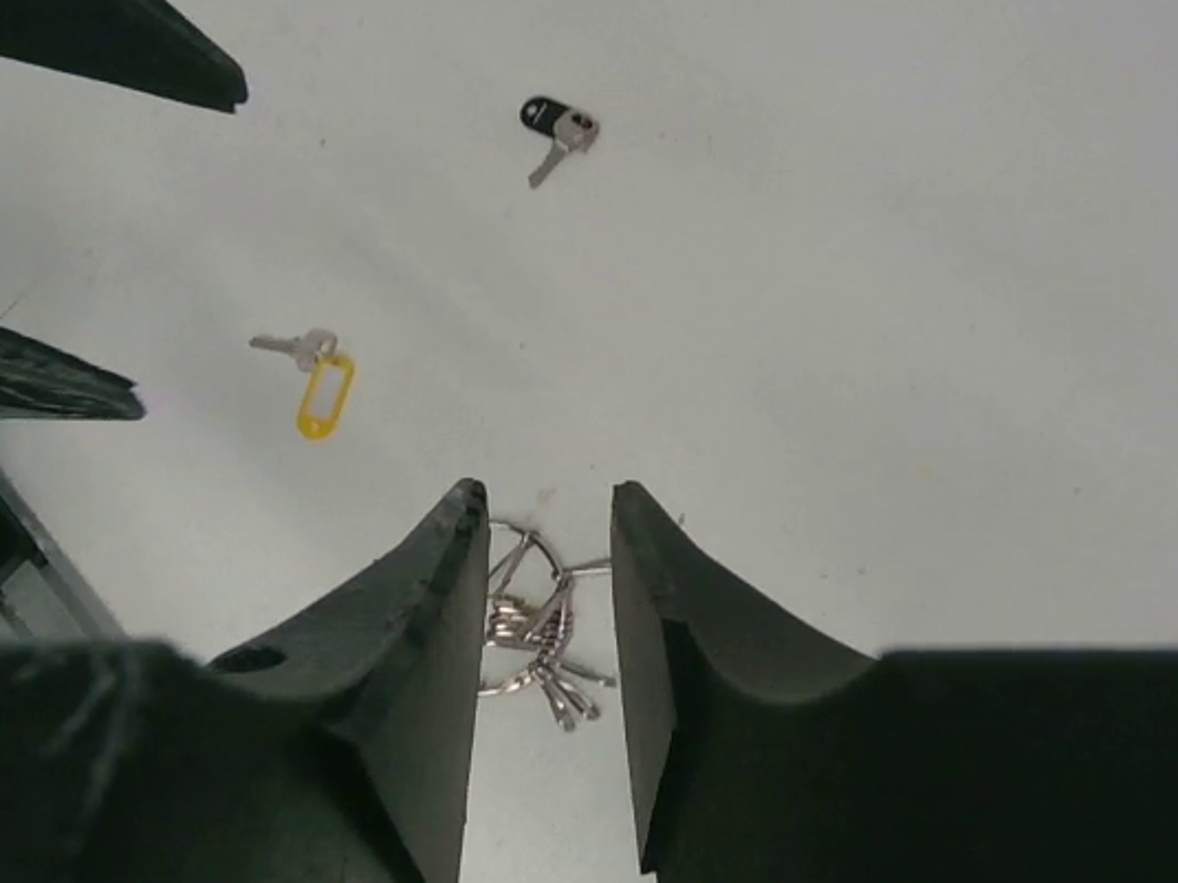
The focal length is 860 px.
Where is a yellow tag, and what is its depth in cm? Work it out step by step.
Pixel: (331, 377)
Edges: (309, 439), (340, 354)
Apparent size = √((340 - 309)² + (439 - 354)²) = 90 px
Actual size ≈ 5.0 cm
Depth = focal length · actual size / apparent size = 860 · 5.0 / 90 = 47.8 cm
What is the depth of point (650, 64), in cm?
50.0
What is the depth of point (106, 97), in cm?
57.7
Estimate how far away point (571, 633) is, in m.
0.406
